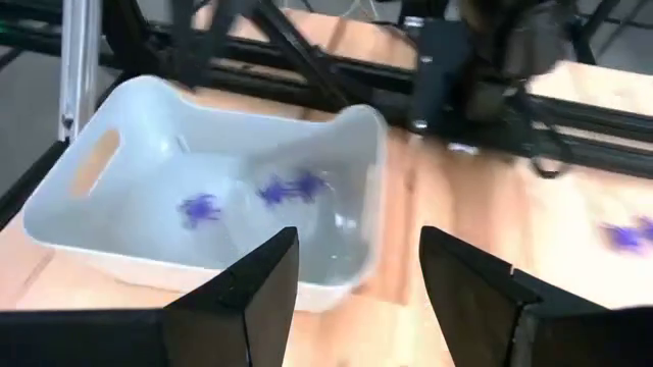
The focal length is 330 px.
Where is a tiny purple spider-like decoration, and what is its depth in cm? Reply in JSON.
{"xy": [302, 188], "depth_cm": 29.0}
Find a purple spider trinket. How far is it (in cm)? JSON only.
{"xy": [198, 208], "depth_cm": 27.5}
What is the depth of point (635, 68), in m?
1.903
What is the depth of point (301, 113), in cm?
34.6
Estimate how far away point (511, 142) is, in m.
0.309
